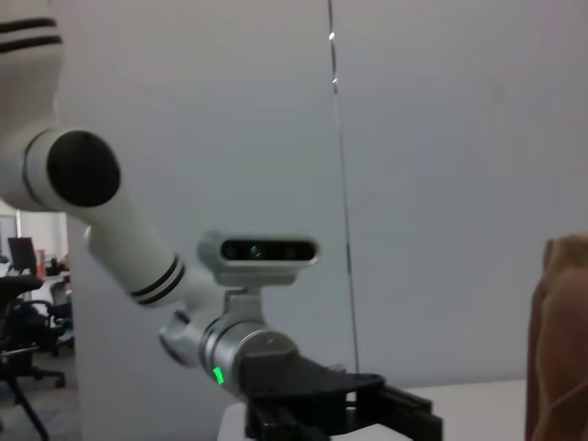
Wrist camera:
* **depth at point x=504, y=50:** 0.82 m
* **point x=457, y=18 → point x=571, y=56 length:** 0.18 m
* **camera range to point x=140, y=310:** 0.81 m
